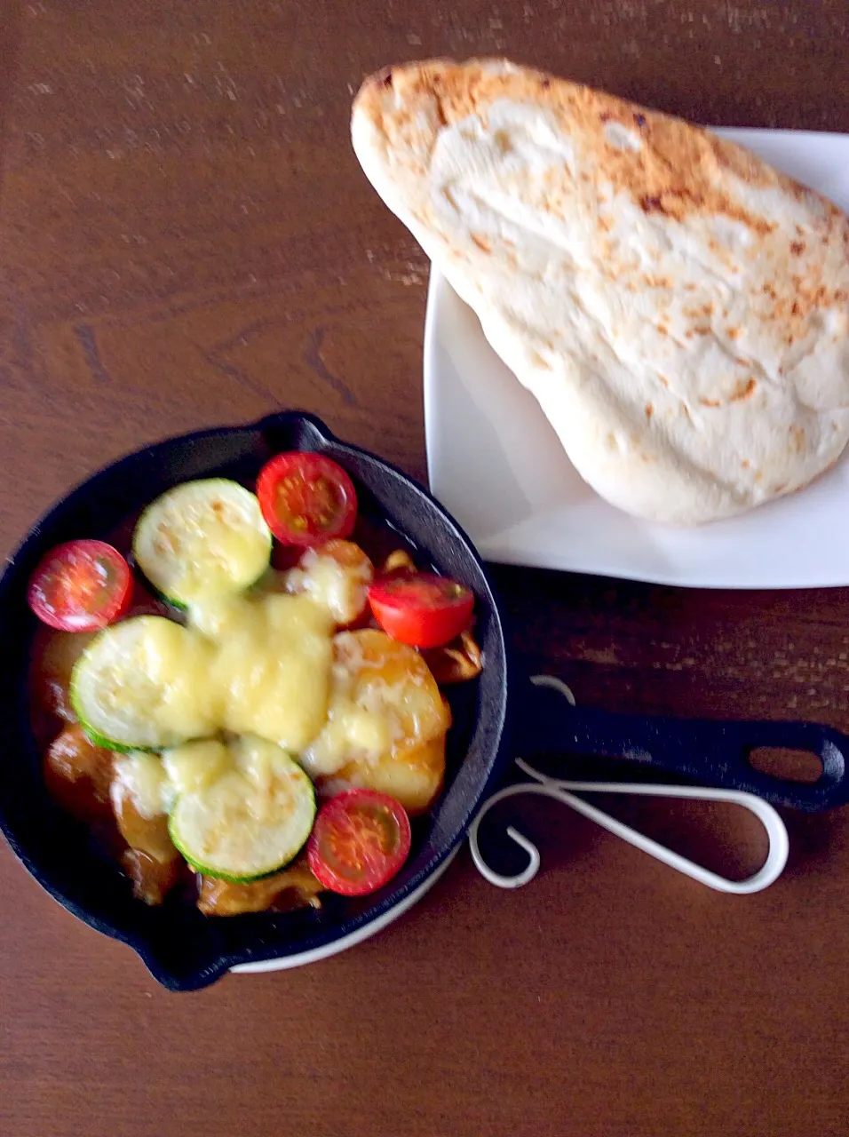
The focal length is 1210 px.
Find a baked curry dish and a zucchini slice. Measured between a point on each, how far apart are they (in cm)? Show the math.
Baked curry dish: at (250, 690), depth ≈ 34.8 cm
Zucchini slice: at (246, 815), depth ≈ 34.5 cm
Offset in the image plane ≈ 3.5 cm
Depth offset = 34.8 − 34.5 = 0.3 cm
Distance = √(offset in the image plane² + depth offset²) = √(3.5² + 0.3²) = 3.5 cm
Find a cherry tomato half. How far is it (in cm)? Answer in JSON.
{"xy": [422, 608], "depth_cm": 34.9}
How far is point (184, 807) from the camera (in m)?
0.343
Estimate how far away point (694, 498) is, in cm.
38.7
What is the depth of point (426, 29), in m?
0.443
